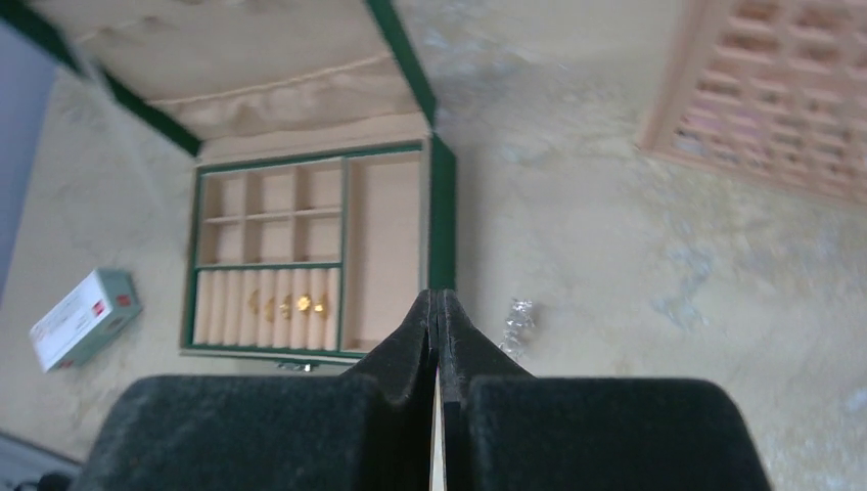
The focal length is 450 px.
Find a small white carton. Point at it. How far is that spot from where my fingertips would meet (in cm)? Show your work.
Where the fingertips would meet: pixel (436, 298), depth ≈ 15.0 cm
Small white carton: pixel (84, 315), depth ≈ 45.0 cm
Ahead = object depth - fingertip depth = 45.0 - 15.0 = 30.0 cm
Right of the fingertips ≈ -36.5 cm
Down from the fingertips ≈ 4.9 cm
Distance = √(ahead² + right² + down²) = √(30.0² + (-36.5)² + 4.9²) = 47.5 cm
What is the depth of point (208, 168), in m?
0.389
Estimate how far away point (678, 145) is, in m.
0.302
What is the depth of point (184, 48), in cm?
29.7
